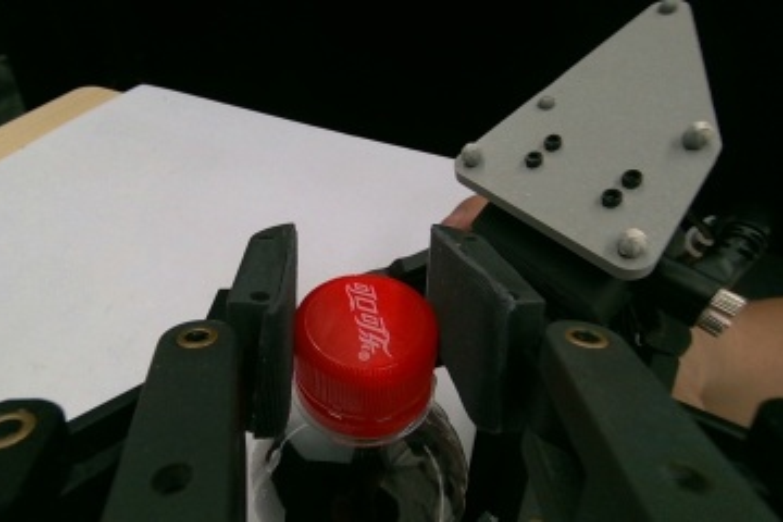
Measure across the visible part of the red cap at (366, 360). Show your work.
True size ~ 3.9 cm
Edge pixels: (366, 275), (366, 438)
Size in the image = 438 - 275 = 163 px
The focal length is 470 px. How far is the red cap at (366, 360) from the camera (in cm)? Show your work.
Depth = focal length * true size / size in the image = 470 * 3.9 / 163 = 11.2 cm
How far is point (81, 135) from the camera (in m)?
0.516
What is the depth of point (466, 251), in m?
0.098
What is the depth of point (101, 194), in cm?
44.5
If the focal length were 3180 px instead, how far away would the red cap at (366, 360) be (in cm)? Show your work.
Depth = focal length * true size / size in the image = 3180 * 3.9 / 163 = 76.1 cm
